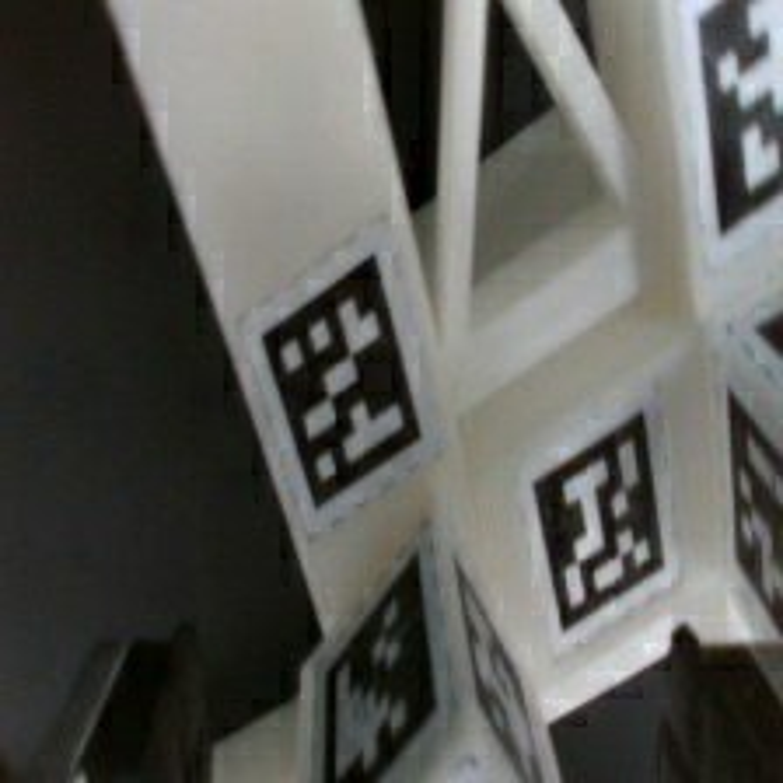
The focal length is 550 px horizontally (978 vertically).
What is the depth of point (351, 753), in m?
0.077
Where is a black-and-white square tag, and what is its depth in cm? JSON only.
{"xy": [337, 358], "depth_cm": 8.7}
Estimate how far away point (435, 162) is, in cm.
18.0
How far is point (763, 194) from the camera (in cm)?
8.5
